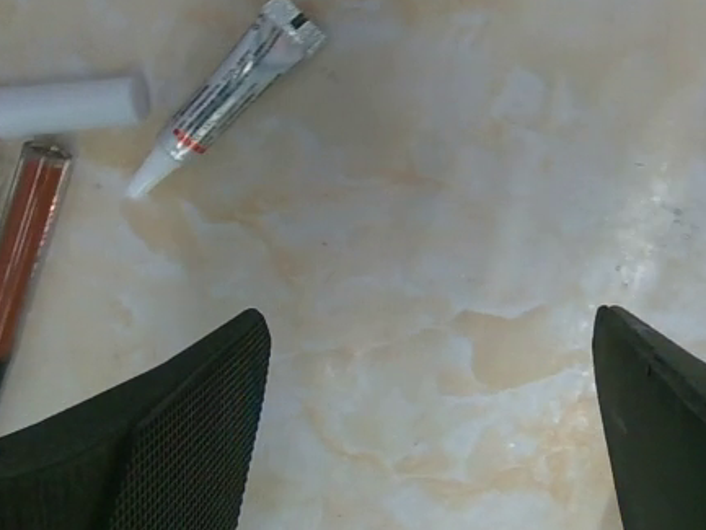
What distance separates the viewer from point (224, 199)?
0.703ft

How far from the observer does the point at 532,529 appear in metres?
0.245

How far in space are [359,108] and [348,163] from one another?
1.7cm

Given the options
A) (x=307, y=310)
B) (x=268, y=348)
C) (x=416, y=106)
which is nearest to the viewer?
(x=268, y=348)

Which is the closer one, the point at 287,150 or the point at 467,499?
the point at 287,150

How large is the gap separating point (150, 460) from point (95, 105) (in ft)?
0.436

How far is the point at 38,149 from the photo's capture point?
206mm

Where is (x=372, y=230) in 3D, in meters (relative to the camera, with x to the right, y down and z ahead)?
(0.006, -0.010, 0.215)

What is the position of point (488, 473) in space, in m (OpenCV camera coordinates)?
(0.046, 0.071, 0.239)

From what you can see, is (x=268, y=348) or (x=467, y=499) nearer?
(x=268, y=348)

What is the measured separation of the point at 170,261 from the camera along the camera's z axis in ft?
0.725

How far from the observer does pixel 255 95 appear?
0.197m

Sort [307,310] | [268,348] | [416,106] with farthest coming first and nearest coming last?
[307,310], [416,106], [268,348]

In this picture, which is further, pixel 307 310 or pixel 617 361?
pixel 307 310

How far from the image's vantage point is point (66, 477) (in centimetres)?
7.1

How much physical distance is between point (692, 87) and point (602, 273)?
6.2cm

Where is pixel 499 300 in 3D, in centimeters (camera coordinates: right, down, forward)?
(4.7, 1.1, 22.0)

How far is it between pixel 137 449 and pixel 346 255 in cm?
13.7

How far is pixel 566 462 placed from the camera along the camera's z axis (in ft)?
0.777

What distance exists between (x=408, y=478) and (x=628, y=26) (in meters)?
0.161

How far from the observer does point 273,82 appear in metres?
0.198

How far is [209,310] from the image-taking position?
0.225 metres

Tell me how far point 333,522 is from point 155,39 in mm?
165
